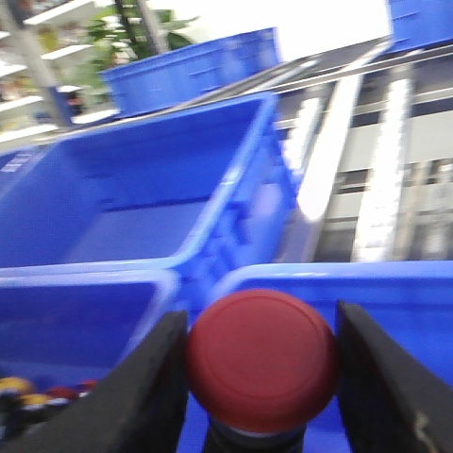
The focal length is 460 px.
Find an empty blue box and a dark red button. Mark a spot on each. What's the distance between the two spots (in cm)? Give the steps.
Empty blue box: pixel (426, 272), depth ~ 31.9 cm
Dark red button: pixel (262, 354), depth ~ 9.6 cm
Offset across the image ~ 11.7 cm
Depth offset = 31.9 - 9.6 = 22.3 cm
Straight-line distance = sqrt(offset across the image**2 + depth offset**2) = sqrt(11.7**2 + 22.3**2) = 25.2 cm
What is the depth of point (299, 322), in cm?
10.3
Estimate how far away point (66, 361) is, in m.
0.589
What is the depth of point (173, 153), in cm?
75.3
